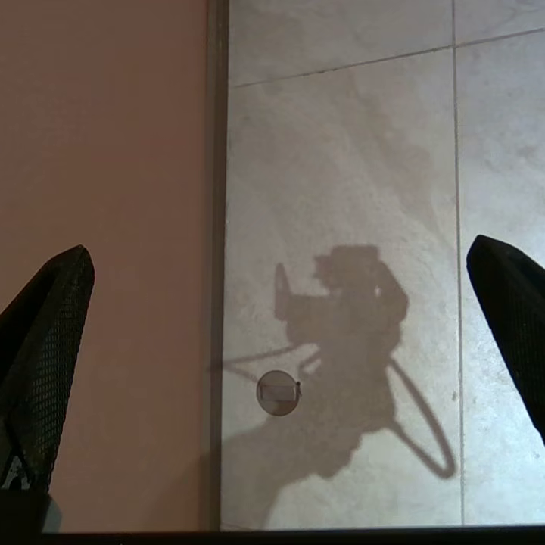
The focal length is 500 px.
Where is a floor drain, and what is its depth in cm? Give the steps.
Pixel: (278, 388)
Endpoints: (257, 383), (297, 403)
Size in pixels = √((297 - 257)² + (403 - 383)²) = 45 px
Real size ≈ 6.1 cm
Depth = focal length · real size / size in pixels = 500 · 6.1 / 45 = 67.8 cm
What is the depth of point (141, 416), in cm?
55.1
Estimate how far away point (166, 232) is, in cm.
61.0
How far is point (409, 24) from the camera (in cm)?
63.3
